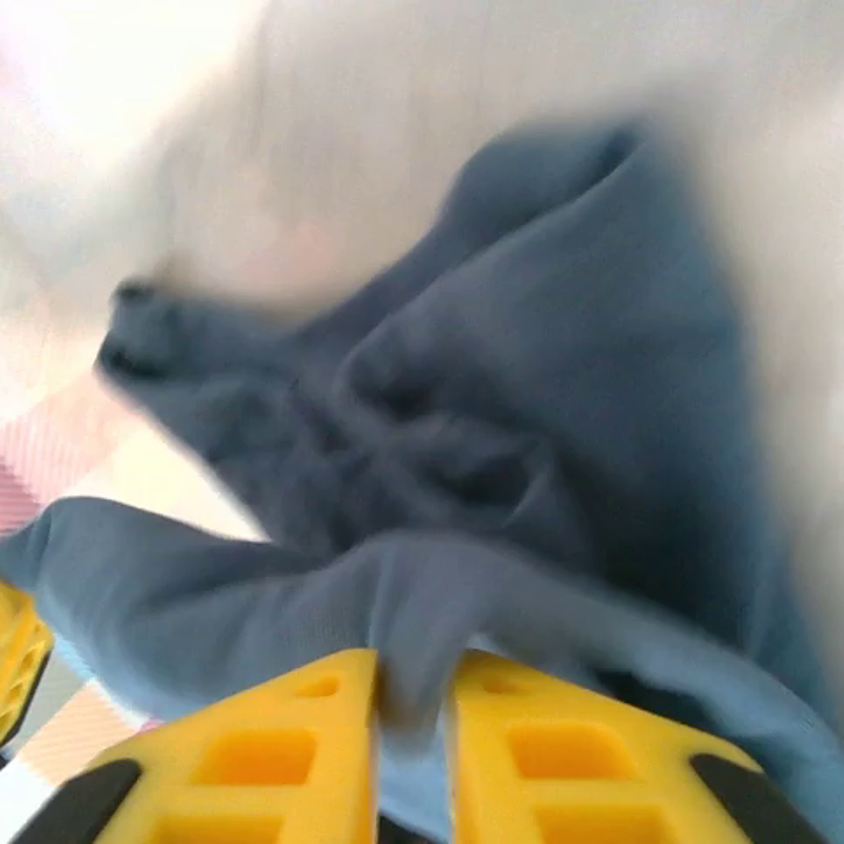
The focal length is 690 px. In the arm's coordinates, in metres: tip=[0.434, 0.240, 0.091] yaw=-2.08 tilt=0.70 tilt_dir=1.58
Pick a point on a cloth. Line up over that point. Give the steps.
Cloth: pixel (547, 422)
Spot straight below the gripper: (598, 429)
Gap right in the picture ~ -0.009 m
Gap up in the picture ~ -0.003 m
Picture right, in the arm's axes = (cos(yaw), sin(yaw)) = (cos(-2.08), sin(-2.08)) = (-0.487, -0.873)
Picture up, in the arm's axes = (-sin(yaw), cos(yaw)) = (0.873, -0.487)
Move = gap right * picture right + gap up * picture up = -0.009 * (-0.487, -0.873) + (-0.003) * (0.873, -0.487) = (0.002, 0.009) m
New position = tip + move = (0.434, 0.240) + (0.002, 0.009) = (0.436, 0.249) m
Length of the move = sqrt(0.002**2 + 0.009**2) = 0.009 m
Already lined up (within 0.02 m)? 0.009 < 0.02, so yes
